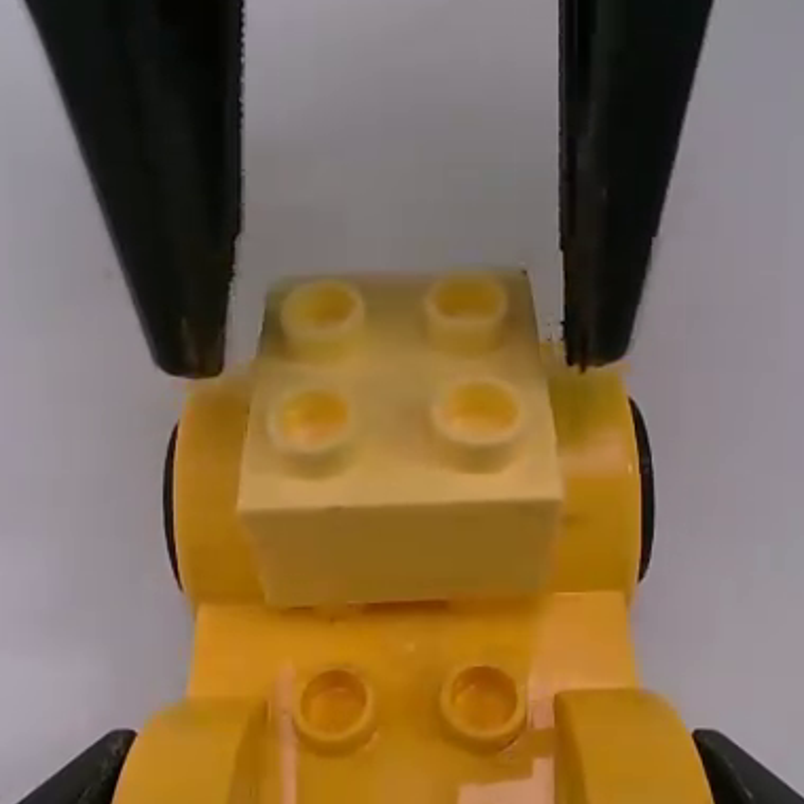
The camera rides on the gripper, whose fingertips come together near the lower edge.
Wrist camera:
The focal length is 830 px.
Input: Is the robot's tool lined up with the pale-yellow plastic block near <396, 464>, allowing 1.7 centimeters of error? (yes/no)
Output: no
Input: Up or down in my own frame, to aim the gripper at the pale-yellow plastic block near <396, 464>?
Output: up
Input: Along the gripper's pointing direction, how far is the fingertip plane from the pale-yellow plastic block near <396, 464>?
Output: 0.6 centimeters
